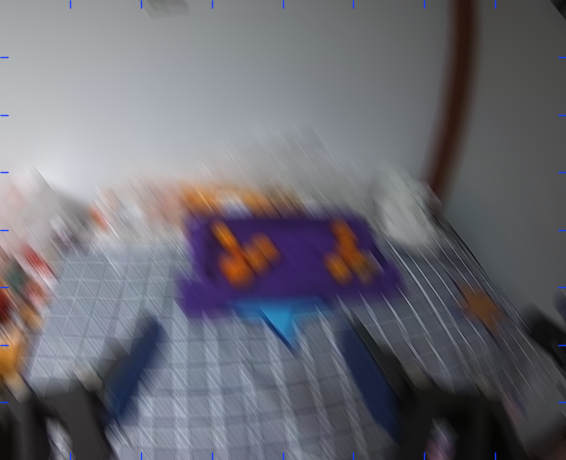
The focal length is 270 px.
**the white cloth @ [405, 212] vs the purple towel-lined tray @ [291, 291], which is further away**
the white cloth

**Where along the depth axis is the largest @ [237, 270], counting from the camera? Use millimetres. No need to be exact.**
401 mm

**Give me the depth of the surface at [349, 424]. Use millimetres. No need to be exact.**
251 mm

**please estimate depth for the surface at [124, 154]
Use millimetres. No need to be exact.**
543 mm

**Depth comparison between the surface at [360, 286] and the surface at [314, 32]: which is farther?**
the surface at [314, 32]

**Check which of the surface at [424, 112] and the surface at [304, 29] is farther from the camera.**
the surface at [424, 112]

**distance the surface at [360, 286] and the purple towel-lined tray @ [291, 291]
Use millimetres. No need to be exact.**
116 mm

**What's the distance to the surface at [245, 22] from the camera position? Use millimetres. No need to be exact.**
454 mm

